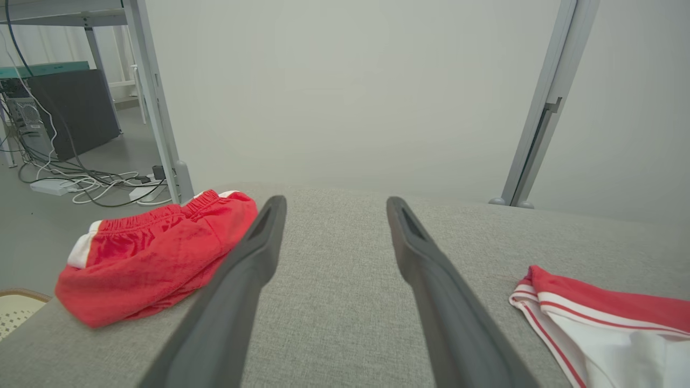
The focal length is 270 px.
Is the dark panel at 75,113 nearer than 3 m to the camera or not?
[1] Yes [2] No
1
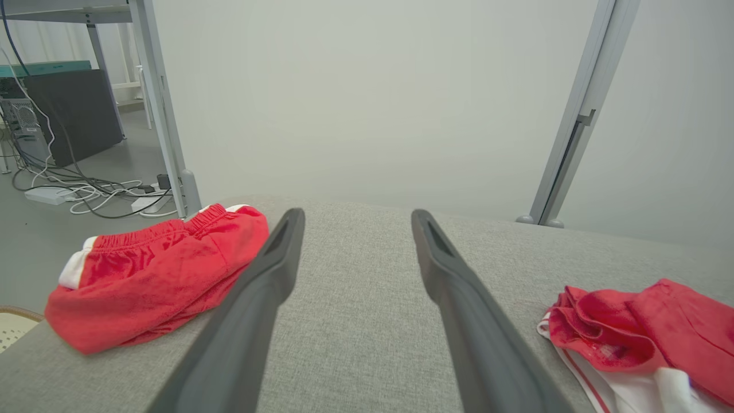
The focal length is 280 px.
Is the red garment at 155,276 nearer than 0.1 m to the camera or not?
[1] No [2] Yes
1
